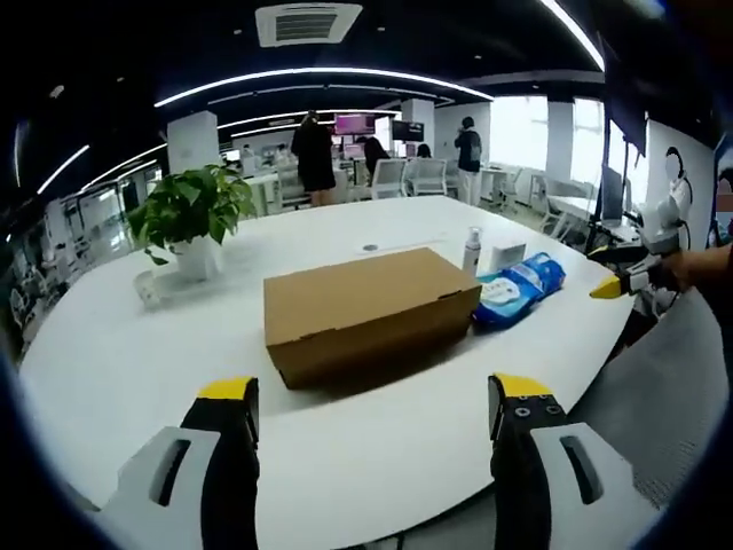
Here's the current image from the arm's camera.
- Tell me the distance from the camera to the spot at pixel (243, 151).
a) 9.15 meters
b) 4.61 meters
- b
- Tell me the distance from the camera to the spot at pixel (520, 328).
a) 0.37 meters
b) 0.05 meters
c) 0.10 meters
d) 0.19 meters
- a
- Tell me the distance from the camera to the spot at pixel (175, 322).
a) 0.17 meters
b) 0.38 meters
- b
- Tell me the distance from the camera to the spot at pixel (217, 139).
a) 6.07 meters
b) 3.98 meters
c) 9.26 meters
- b
